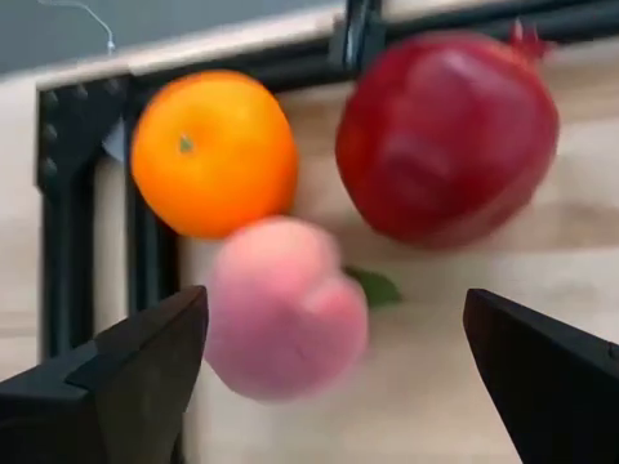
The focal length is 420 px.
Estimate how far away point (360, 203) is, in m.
0.159
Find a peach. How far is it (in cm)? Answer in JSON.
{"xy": [283, 307], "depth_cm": 14.3}
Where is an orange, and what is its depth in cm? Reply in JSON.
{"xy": [214, 152], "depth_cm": 16.8}
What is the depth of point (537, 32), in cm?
18.1
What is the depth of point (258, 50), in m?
0.211
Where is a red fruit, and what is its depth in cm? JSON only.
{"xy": [446, 137], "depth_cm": 13.8}
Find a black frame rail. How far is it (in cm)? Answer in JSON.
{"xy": [72, 221], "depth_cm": 22.6}
